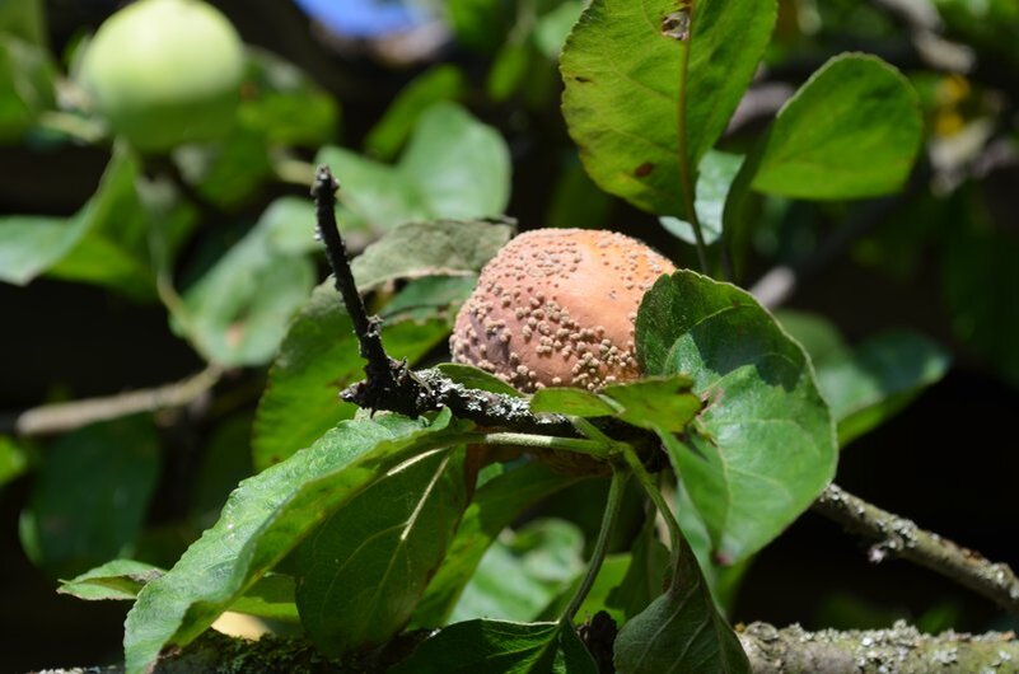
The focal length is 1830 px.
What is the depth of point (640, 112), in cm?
43.3
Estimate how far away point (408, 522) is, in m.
0.414
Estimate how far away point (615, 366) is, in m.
0.405
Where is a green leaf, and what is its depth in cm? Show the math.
Pixel: (739, 411)
Endpoints: (688, 271), (780, 530)
Size in the image = sqrt((780 - 688)^2 + (530 - 271)^2) = 275 px
Actual size: about 5.3 cm
Depth = focal length * actual size / size in the image = 1830 * 5.3 / 275 = 35.3 cm
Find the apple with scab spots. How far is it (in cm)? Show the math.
Pixel: (559, 313)
Endpoints: (495, 374), (637, 242)
Size in the image = sqrt((637 - 495)^2 + (374 - 242)^2) = 194 px
Actual size: about 4.4 cm
Depth = focal length * actual size / size in the image = 1830 * 4.4 / 194 = 41.5 cm
